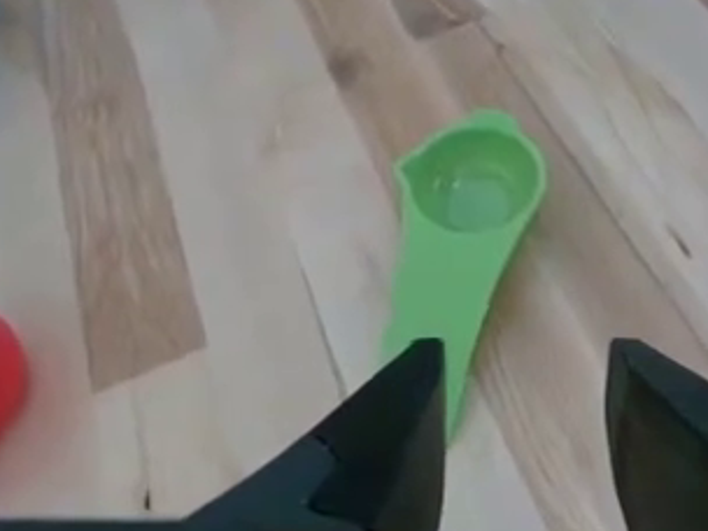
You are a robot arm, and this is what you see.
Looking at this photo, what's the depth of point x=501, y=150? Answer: approx. 0.293 m
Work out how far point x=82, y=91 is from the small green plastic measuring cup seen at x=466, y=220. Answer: approx. 0.219 m
